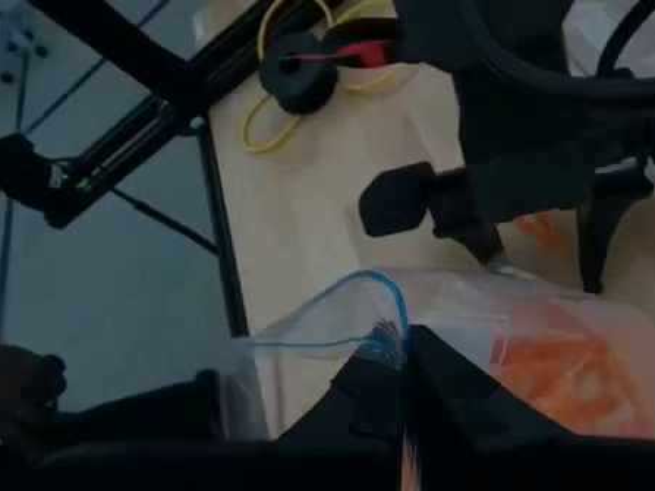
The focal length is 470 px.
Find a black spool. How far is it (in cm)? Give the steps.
Pixel: (298, 81)
Endpoints: (272, 42), (326, 102)
Size in pixels = √((326 - 272)² + (102 - 42)²) = 81 px
Actual size ≈ 7.8 cm
Depth = focal length · actual size / size in pixels = 470 · 7.8 / 81 = 45.3 cm
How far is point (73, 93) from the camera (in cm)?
251.8
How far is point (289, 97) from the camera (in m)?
0.437
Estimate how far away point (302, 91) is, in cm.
43.1
